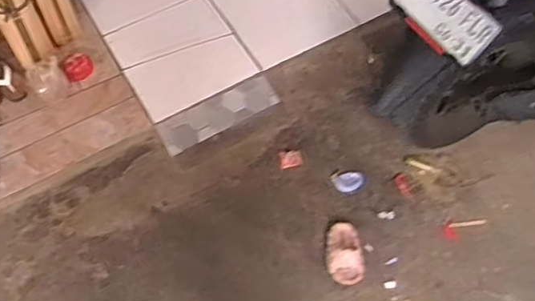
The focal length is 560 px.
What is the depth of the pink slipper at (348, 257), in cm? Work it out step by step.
Opposite edges: (341, 220), (347, 285)
True size across the line of sight ≈ 19.4 cm
Size in pixels = √((347 − 341)² + (285 − 220)²) = 65 px
Distance from the camera = focal length × true size ÷ size in pixels = 560 × 19.4 ÷ 65 = 167.1 cm
